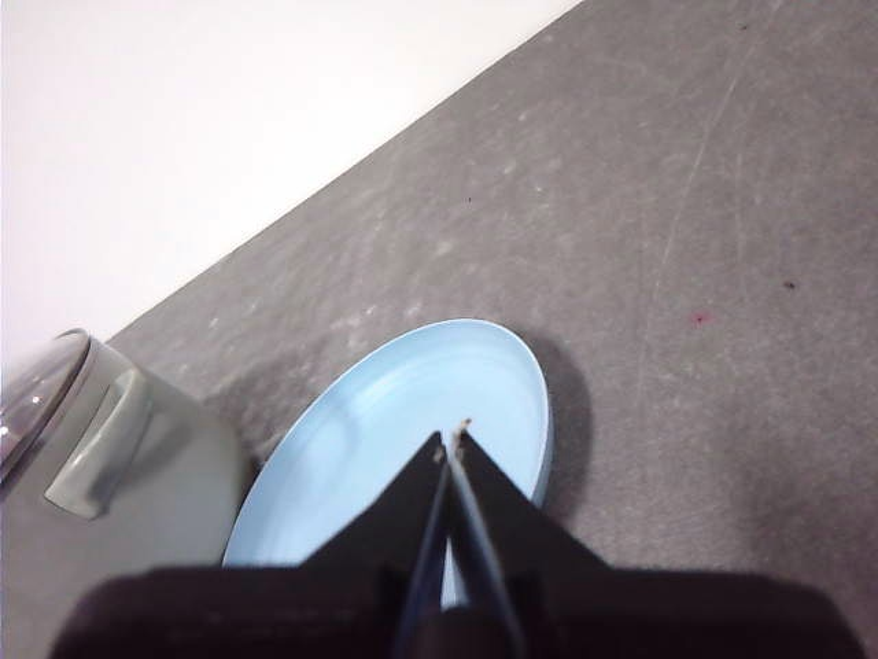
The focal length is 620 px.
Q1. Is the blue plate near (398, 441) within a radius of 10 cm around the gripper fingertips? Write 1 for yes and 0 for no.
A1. 0

